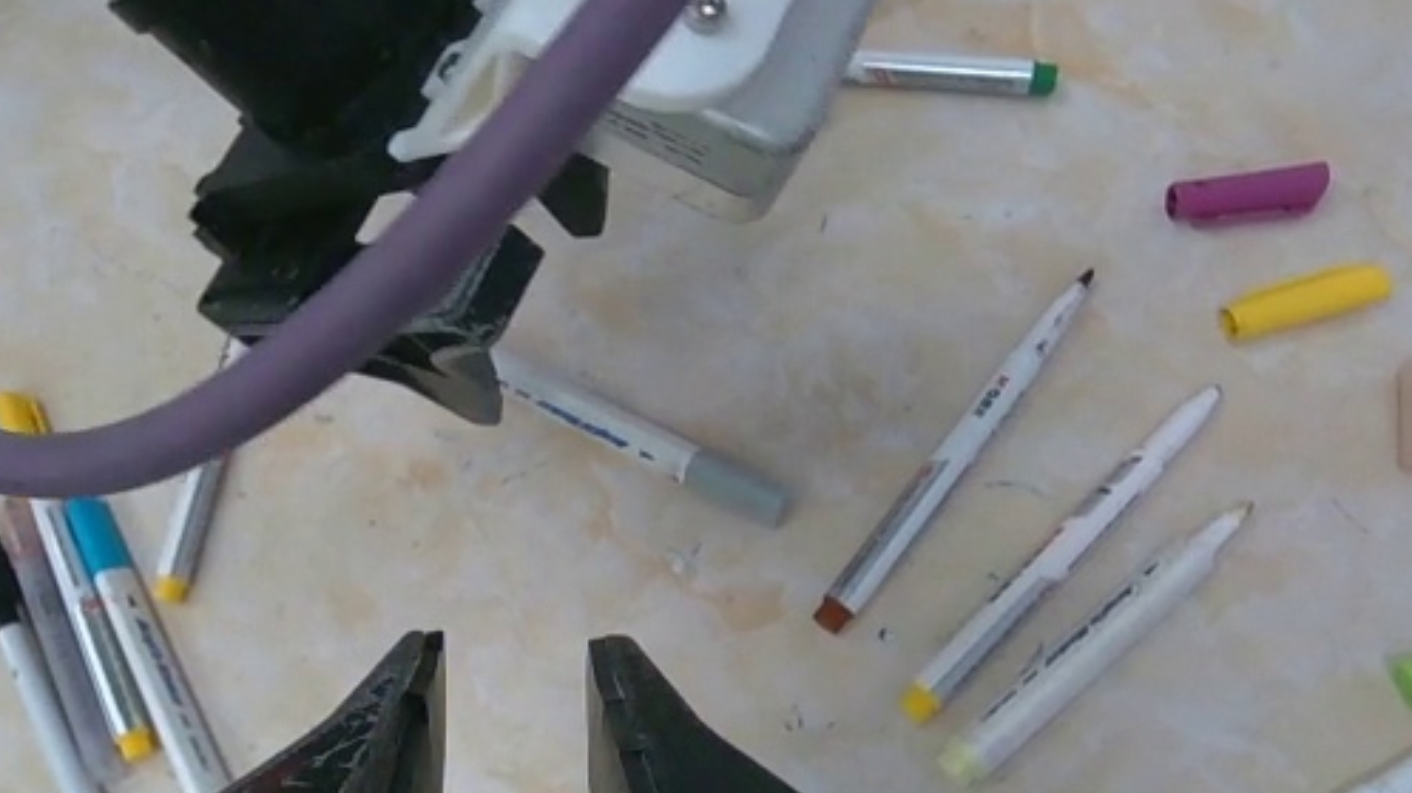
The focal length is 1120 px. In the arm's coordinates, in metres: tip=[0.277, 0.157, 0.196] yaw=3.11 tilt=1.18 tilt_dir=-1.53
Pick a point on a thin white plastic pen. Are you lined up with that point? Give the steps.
Thin white plastic pen: pixel (1183, 564)
Where the gripper would land if lowered straight down: (638, 757)
Error right in the image ~ 0.151 m
Error up in the image ~ 0.049 m
Image right, in the arm's axes = (cos(yaw), sin(yaw)) = (cos(3.11), sin(3.11)) = (-1.000, 0.032)
Image up, in the arm's axes = (-sin(yaw), cos(yaw)) = (-0.032, -1.000)
Move = error right * image right + error up * image up = 0.151 * (-1.000, 0.032) + 0.049 * (-0.032, -1.000) = (-0.153, -0.044) m
Goal = tip + move = (0.277, 0.157) + (-0.153, -0.044) = (0.124, 0.113) m
Length of the move = sqrt((-0.153)**2 + (-0.044)**2) = 0.159 m
Lined up (within 0.02 m)? 0.159 >= 0.02, so no
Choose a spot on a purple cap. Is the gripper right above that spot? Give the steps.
Purple cap: pixel (1277, 194)
Where the gripper would land if lowered straight down: (638, 757)
Error right in the image ~ 0.192 m
Error up in the image ~ 0.157 m
Image right, in the arm's axes = (cos(yaw), sin(yaw)) = (cos(3.11), sin(3.11)) = (-1.000, 0.032)
Image up, in the arm's axes = (-sin(yaw), cos(yaw)) = (-0.032, -1.000)
Move = error right * image right + error up * image up = 0.192 * (-1.000, 0.032) + 0.157 * (-0.032, -1.000) = (-0.197, -0.151) m
Goal = tip + move = (0.277, 0.157) + (-0.197, -0.151) = (0.080, 0.006) m
Length of the move = sqrt((-0.197)**2 + (-0.151)**2) = 0.248 m
Lined up (within 0.02 m)? 0.248 >= 0.02, so no
